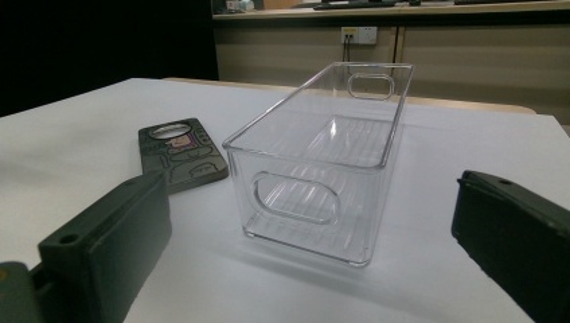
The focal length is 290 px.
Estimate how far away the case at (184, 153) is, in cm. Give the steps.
Actual size ≈ 7.7 cm
Edges: (141, 165), (215, 146)
Size in pixels = √((215 - 141)² + (165 - 146)²) = 76 px
Depth = focal length × actual size / size in pixels = 290 × 7.7 / 76 = 29.4 cm
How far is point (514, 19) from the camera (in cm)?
112.1
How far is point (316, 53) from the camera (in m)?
1.55
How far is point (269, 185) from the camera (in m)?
0.19
